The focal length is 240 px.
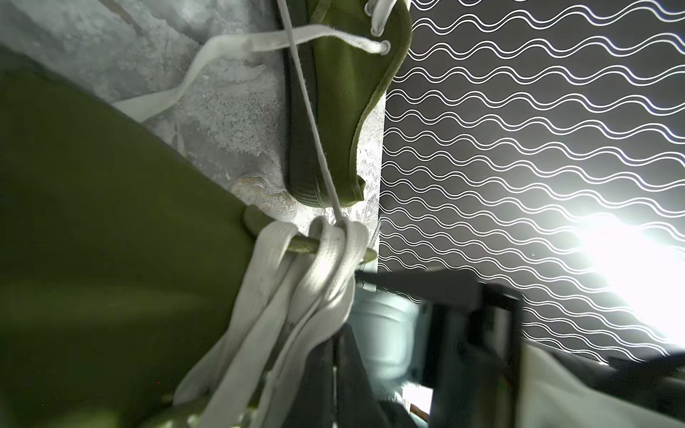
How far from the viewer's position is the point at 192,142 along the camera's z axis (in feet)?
0.413

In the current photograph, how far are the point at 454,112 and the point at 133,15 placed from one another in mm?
554

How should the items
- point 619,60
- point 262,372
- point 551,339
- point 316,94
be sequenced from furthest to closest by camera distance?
point 551,339
point 619,60
point 316,94
point 262,372

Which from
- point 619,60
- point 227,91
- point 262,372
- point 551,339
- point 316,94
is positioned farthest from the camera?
point 551,339

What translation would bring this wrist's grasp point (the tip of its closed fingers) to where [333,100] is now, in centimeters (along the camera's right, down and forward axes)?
(-0.3, -11.6, 6.8)

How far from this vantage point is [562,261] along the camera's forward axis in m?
0.573

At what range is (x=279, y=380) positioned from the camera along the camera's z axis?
0.081m

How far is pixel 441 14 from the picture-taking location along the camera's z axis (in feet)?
1.519

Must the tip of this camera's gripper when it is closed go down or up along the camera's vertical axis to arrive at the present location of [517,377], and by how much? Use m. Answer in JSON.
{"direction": "down", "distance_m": 0.022}

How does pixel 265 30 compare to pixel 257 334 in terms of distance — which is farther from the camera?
pixel 265 30

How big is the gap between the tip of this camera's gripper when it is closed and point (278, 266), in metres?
0.036

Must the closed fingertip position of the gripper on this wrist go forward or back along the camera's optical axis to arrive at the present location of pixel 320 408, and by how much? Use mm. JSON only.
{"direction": "back", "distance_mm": 37}

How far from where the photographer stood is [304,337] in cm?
8.5

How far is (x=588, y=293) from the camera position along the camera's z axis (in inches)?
22.84

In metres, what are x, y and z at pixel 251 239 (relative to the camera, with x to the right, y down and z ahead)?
(-0.041, 0.016, 0.114)

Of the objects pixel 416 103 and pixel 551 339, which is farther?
pixel 551 339

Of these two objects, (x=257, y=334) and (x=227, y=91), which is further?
(x=227, y=91)

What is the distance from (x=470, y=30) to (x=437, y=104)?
0.428 ft

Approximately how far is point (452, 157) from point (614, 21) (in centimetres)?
30.6

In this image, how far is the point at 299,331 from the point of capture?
0.282ft

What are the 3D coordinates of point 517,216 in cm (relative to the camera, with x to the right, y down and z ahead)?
(42.5, 3.0, 56.4)

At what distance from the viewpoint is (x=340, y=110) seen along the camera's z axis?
0.165m

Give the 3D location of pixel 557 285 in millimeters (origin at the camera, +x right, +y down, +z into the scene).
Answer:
(551, 195, 600)

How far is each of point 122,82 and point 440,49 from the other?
21.55 inches

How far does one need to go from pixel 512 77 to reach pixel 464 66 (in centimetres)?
8.9

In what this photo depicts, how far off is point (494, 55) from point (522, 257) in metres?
0.448

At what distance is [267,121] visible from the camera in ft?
0.579
